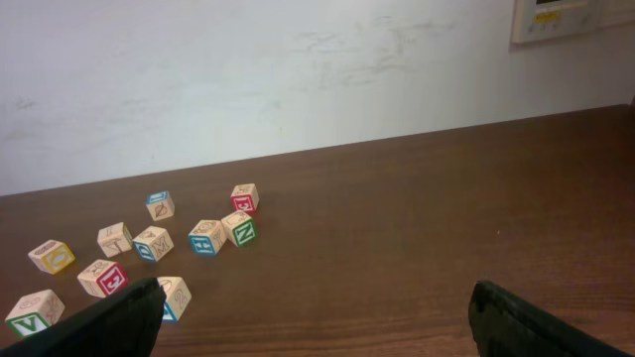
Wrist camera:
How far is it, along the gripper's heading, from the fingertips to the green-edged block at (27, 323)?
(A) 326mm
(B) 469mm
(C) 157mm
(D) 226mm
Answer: (C) 157mm
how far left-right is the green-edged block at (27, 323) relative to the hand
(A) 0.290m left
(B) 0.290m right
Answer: (A) 0.290m left
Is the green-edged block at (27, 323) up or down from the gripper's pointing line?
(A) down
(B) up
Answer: (A) down
